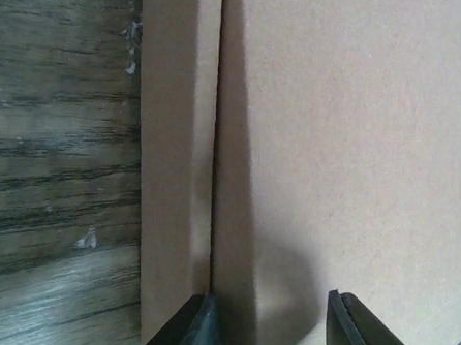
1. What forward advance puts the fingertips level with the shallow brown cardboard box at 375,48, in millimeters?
44 mm
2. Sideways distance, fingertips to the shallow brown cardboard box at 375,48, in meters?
Right 0.028 m
